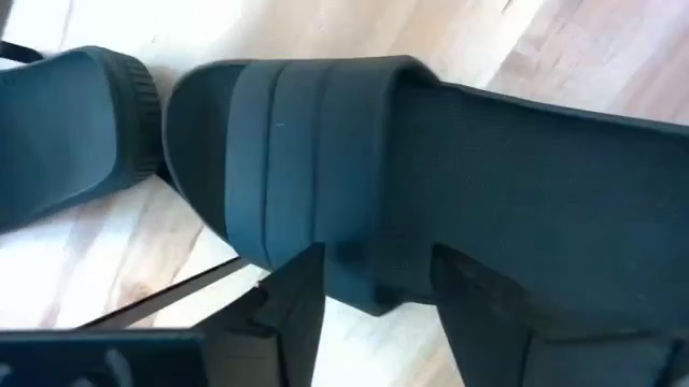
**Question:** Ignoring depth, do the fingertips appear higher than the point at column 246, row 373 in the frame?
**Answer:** yes

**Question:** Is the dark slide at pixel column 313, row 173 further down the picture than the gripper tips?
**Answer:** no

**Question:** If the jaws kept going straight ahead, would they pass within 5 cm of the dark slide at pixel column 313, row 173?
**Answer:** yes

